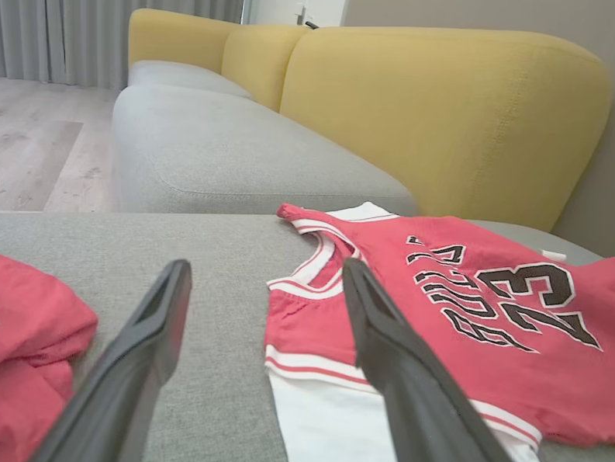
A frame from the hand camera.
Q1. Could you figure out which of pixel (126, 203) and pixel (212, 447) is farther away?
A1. Pixel (126, 203).

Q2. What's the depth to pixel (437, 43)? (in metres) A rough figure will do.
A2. 0.91 m.

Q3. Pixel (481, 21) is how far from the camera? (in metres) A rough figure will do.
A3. 1.15 m.

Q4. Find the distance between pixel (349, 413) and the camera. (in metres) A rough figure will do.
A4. 0.21 m.

